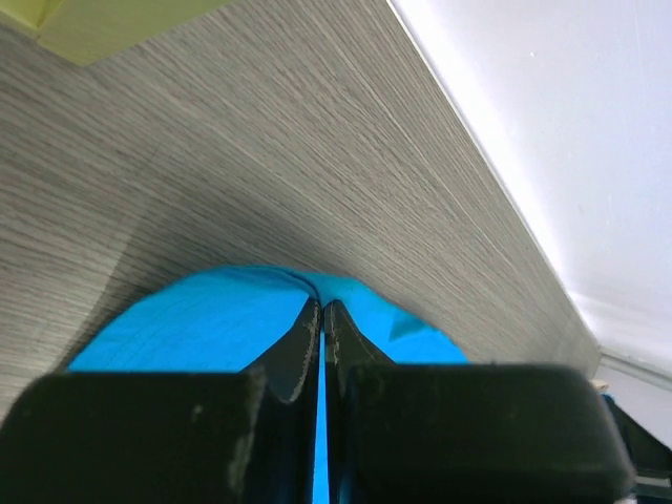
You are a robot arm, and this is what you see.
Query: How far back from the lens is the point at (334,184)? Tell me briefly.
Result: The distance between the lens and the point at (334,184) is 22.4cm.
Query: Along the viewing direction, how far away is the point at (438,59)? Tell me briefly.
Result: Looking through the camera, the point at (438,59) is about 25.1cm away.
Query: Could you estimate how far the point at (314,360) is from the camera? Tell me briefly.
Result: The distance between the lens and the point at (314,360) is 9.0cm.
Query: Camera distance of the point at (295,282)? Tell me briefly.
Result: Along the camera's viewing axis, the point at (295,282) is 22.1cm out.
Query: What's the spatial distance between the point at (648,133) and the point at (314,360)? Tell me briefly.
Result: As the crow flies, the point at (648,133) to the point at (314,360) is 25.1cm.
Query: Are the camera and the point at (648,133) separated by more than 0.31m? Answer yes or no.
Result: no
